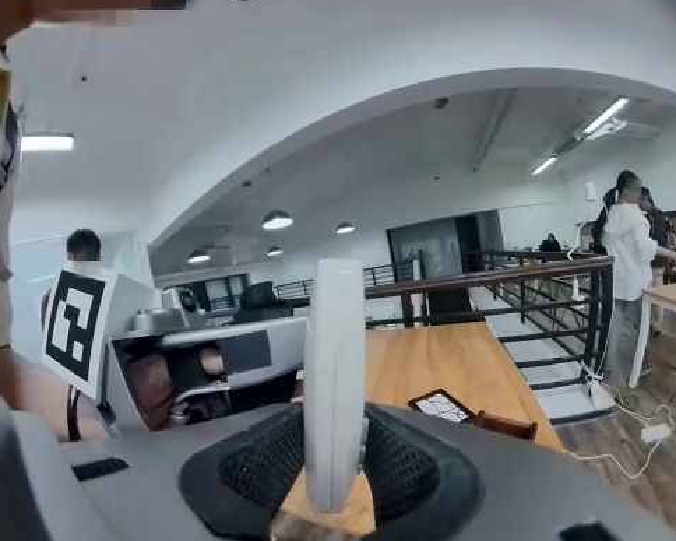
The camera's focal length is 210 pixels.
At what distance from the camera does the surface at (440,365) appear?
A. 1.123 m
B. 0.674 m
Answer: B
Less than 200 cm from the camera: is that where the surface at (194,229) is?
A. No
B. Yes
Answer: A
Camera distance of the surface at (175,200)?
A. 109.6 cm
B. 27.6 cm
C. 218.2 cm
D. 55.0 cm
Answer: C
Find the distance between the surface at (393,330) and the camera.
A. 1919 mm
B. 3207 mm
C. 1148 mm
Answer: C
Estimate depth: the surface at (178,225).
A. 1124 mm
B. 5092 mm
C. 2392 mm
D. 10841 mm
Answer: C
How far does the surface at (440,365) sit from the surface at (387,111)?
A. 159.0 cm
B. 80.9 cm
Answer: A
